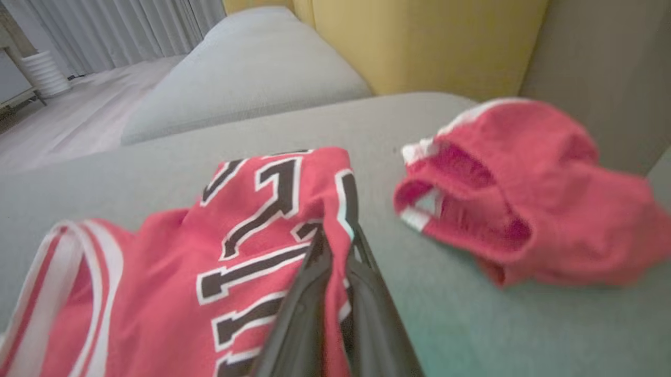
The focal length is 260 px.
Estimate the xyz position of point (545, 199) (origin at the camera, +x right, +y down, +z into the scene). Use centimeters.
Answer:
(11.7, -0.6, 14.1)

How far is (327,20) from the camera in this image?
970 mm

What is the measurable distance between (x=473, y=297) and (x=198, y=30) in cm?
369.3

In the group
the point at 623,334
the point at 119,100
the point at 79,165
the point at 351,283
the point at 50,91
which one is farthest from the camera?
the point at 50,91

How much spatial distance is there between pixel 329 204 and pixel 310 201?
0.037ft

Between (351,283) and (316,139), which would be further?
(316,139)

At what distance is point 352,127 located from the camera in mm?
317

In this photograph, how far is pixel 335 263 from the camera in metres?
0.079

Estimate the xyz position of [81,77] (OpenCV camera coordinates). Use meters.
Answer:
(-2.809, -1.461, 2.712)

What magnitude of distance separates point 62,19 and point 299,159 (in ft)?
13.669

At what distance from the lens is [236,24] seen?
4.190 feet

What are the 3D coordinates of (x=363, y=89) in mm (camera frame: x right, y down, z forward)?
(60, -268, 572)

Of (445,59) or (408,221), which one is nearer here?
(408,221)

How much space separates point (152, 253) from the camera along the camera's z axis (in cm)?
12.5

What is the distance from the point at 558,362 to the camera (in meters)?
0.129

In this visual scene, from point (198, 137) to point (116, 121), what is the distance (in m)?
1.715

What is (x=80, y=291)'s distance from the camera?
135mm

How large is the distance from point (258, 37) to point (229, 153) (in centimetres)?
83.8

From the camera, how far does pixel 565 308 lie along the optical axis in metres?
0.147

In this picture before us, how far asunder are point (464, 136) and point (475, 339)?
0.128 metres

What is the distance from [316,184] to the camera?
106 millimetres

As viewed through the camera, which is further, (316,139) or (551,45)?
(551,45)

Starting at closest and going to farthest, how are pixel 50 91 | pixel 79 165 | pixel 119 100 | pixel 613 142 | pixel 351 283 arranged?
pixel 351 283
pixel 79 165
pixel 613 142
pixel 119 100
pixel 50 91
